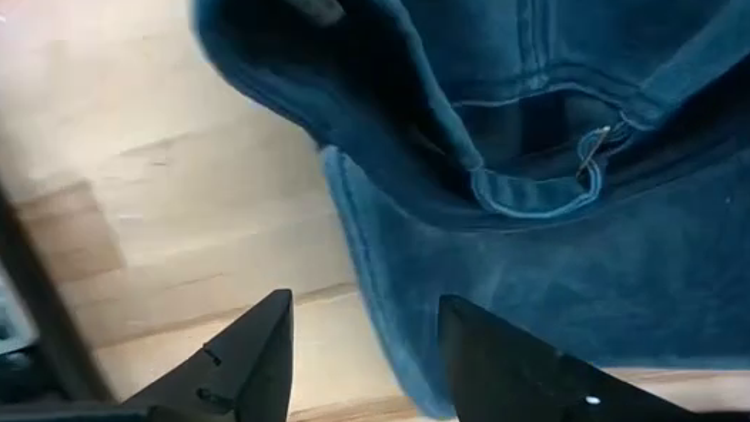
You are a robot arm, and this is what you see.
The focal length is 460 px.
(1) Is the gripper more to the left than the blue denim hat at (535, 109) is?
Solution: yep
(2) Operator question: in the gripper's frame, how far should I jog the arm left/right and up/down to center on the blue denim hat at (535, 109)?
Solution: right 0.059 m and up 0.042 m
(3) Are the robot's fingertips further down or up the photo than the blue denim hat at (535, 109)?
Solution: down
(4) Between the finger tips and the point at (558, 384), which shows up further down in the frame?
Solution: the point at (558, 384)
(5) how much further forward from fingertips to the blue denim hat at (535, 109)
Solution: 0.063 m
